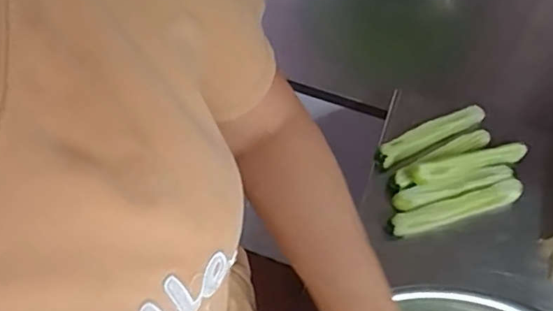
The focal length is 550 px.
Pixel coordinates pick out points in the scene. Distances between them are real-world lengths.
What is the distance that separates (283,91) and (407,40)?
0.76 m

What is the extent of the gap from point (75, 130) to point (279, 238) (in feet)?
0.75

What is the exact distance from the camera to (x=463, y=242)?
691 millimetres

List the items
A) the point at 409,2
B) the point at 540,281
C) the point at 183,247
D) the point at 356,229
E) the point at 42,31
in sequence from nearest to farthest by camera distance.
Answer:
the point at 42,31 → the point at 183,247 → the point at 356,229 → the point at 540,281 → the point at 409,2

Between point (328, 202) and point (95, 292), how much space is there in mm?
215

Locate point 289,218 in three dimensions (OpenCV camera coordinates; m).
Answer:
(0.009, 0.045, 0.395)

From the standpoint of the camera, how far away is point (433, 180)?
688mm

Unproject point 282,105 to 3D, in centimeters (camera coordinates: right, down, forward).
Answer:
(0.4, -3.7, 40.7)

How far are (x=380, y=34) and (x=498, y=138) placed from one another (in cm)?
48.9

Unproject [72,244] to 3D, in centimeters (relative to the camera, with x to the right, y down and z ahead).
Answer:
(-7.6, 3.3, 20.4)

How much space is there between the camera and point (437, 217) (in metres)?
0.68

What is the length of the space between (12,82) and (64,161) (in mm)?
33

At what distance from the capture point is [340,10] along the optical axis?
1277 millimetres

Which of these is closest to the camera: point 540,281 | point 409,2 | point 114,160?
point 114,160

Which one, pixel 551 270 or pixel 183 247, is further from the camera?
pixel 551 270

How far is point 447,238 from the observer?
68.7 centimetres

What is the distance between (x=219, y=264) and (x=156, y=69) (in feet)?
0.32

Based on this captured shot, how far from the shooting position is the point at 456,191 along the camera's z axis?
2.276 feet

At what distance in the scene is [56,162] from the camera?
19.8 centimetres

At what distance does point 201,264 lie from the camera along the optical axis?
254 millimetres

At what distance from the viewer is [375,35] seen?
46.87 inches

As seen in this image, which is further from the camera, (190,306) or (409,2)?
(409,2)

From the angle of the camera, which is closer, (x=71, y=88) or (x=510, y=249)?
(x=71, y=88)
